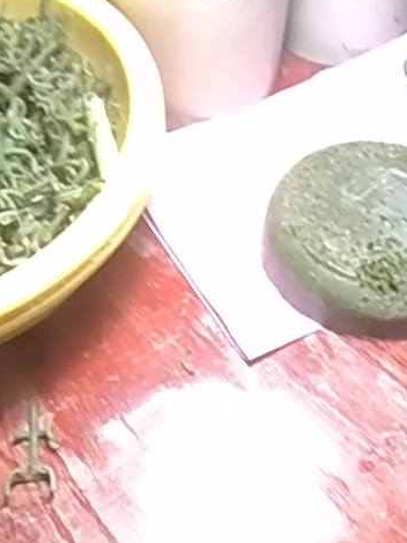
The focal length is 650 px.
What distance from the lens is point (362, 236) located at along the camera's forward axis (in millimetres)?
303

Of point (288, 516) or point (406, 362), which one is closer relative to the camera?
point (288, 516)

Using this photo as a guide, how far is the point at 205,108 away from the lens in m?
0.38

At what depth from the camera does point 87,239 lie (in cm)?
24.9

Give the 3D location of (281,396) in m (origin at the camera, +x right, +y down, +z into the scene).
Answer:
(0.036, 0.058, 0.298)

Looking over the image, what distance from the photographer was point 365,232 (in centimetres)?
30.4

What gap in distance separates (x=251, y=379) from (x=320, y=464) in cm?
5.0

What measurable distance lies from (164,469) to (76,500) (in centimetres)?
3.9

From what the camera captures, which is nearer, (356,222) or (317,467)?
(317,467)

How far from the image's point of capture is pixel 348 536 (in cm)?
26.1

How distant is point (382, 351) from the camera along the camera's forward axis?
0.31 meters

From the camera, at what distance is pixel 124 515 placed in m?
0.27

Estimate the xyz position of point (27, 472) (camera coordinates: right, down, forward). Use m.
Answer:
(-0.076, 0.087, 0.276)

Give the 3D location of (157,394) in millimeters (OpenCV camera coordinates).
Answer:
(-21, 57, 300)

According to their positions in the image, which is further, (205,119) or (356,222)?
(205,119)

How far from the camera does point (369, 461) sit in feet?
0.92

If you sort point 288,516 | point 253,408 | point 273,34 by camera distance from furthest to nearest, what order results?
point 273,34 > point 253,408 > point 288,516

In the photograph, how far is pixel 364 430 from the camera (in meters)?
0.29

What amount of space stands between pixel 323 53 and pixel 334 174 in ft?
0.41

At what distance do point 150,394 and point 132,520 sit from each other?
5.7 cm

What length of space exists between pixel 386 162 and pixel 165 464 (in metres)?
0.18

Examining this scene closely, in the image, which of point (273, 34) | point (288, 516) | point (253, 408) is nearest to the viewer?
point (288, 516)

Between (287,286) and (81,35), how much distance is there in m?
0.17
